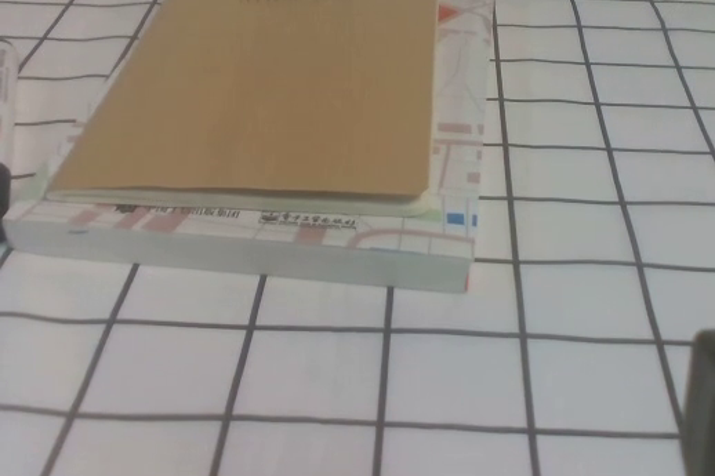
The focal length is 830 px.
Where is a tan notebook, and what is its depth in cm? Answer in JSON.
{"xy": [278, 79], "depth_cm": 36.9}
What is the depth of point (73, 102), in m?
0.39
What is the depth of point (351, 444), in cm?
25.5
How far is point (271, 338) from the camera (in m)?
0.29
